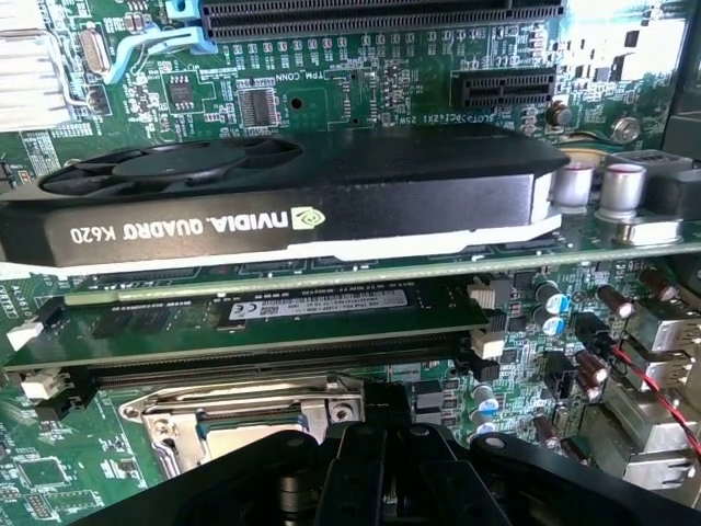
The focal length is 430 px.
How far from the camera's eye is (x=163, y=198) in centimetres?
6.1

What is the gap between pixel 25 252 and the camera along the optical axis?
64 mm

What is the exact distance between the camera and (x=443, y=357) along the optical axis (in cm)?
15.7

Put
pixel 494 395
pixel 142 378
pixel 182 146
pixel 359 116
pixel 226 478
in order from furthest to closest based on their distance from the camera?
pixel 494 395
pixel 142 378
pixel 359 116
pixel 182 146
pixel 226 478

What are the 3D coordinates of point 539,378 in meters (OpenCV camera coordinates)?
(0.077, 0.045, 0.174)

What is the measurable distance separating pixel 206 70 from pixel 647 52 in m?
0.12

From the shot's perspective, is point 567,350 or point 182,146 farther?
point 567,350

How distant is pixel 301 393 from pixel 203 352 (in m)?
0.06

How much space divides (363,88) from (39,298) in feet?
0.41

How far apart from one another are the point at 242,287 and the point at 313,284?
0.035 ft

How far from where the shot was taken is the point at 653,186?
7.8cm

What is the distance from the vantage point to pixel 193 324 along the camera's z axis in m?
0.13

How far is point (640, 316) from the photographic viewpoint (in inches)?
6.11

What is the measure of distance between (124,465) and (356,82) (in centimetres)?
17.7

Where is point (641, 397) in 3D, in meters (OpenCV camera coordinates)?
(0.110, 0.049, 0.160)

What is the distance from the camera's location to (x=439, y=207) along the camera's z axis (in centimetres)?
6.3

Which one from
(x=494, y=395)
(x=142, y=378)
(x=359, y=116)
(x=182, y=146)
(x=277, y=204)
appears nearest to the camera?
(x=277, y=204)

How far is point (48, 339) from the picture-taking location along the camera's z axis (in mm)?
126

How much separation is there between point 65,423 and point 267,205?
163 millimetres

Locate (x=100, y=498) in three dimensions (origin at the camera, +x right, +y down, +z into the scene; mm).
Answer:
(-111, 102, 188)

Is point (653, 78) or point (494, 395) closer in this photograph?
point (653, 78)

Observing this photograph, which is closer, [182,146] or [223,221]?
[223,221]

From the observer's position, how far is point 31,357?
11.8 centimetres
